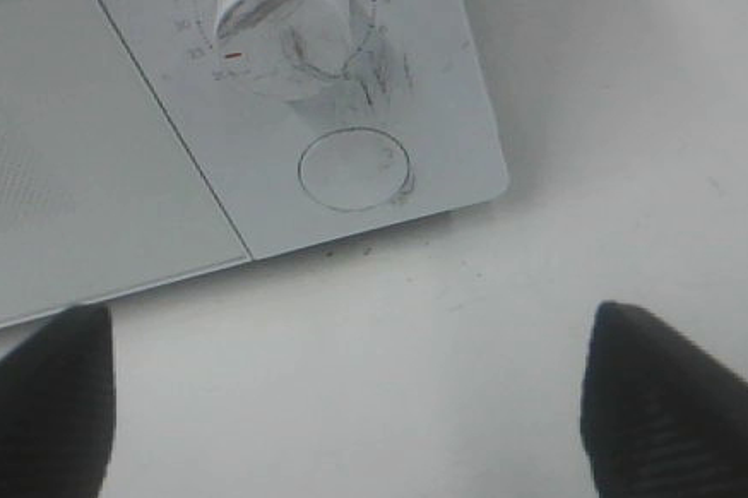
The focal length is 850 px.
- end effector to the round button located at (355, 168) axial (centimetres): 14.8
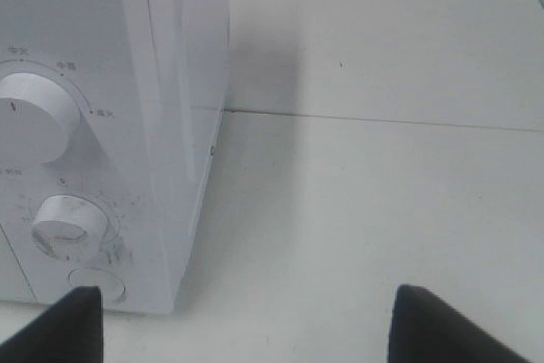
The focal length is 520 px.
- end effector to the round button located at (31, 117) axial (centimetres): 11.4
